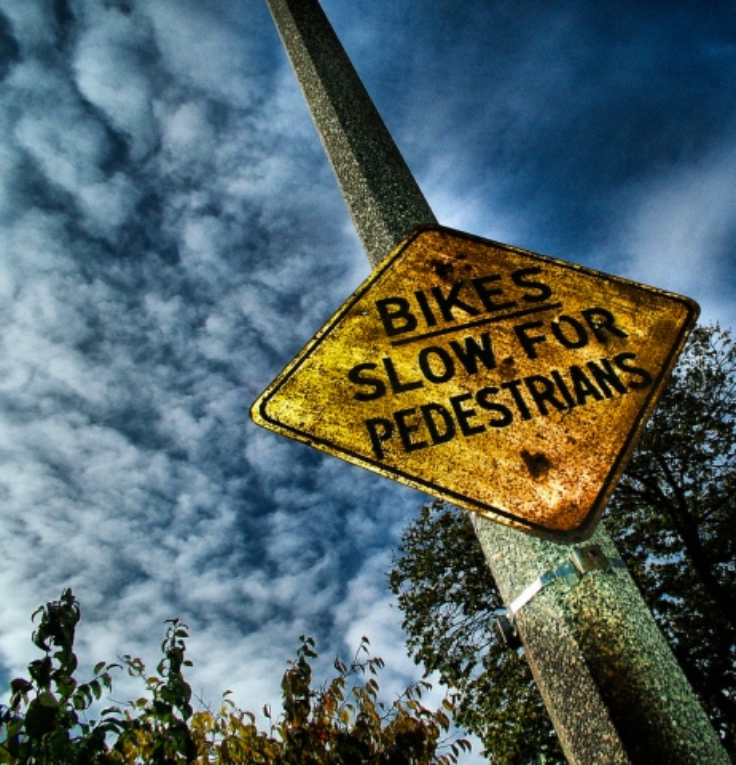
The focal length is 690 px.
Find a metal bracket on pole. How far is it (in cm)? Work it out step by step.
Location: (569, 572)
Endpoints: (508, 606), (620, 558)
Size in the image = √((620 - 508)² + (606 - 558)²) = 122 px
Actual size ≈ 21.0 cm
Depth = focal length · actual size / size in the image = 690 · 21.0 / 122 = 118.8 cm
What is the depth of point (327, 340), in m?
1.191
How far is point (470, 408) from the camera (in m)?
1.104
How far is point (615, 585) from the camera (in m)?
1.197
